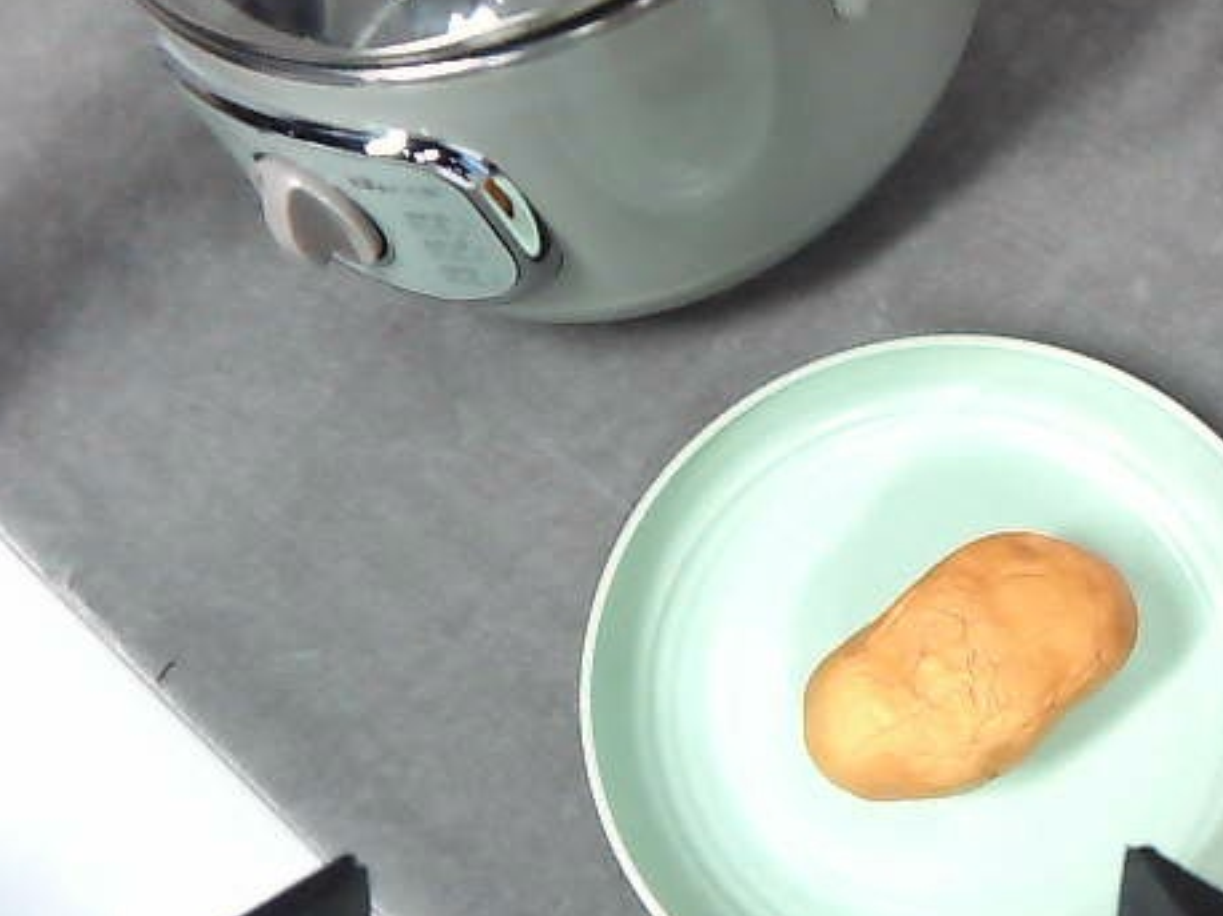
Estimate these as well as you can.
the potato physical width: 1.9 inches.
depth to the potato: 11.7 inches.
the potato longest visible dimension: 3.4 inches.
